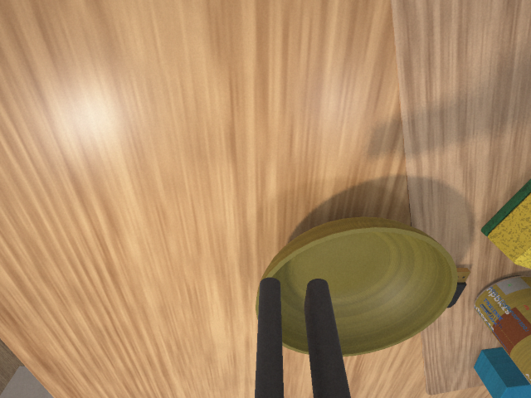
Q: Depth to the spot at (175, 101), please. (in inches)
A: 5.8 inches.
Q: In the direction the gripper is pointing, how far off is the block @ (501, 375) (inches)?
A: 2.7 inches.
Q: How much more forward travel do the fingers need to be level with the bowl @ (364, 282) (inches)?
A: 3.2 inches.
Q: Do we move right or left to line up with the block @ (501, 375)?
A: Right.
Q: whats the distance gripper tips -> the spot at (383, 69)
(in inches)
A: 4.7 inches.
Q: Tool tip moves 2.2 inches along its heading. Still short of the spot at (158, 173) afterwards?
A: Yes.
Q: To get my fingers lined up with the spot at (175, 101), which way and how far do I move sideways (inches)?
A: 2.3 inches to the left.
